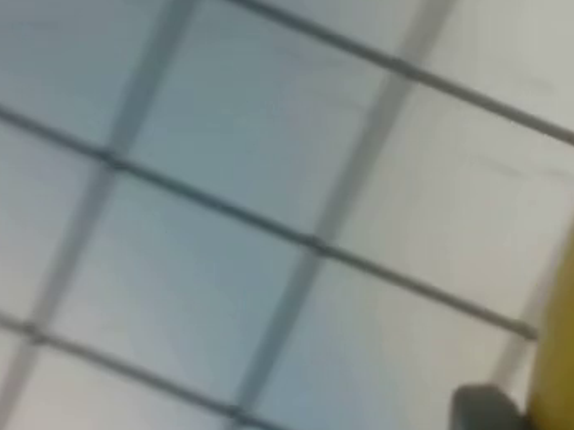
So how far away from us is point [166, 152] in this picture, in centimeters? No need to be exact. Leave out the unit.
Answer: 21
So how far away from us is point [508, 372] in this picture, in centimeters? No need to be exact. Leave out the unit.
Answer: 21
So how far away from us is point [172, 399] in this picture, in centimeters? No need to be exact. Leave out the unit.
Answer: 21
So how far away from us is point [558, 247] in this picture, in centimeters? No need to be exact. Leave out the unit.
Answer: 21
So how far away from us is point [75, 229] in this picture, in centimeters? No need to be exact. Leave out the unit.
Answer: 21
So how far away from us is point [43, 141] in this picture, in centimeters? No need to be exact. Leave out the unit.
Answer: 21
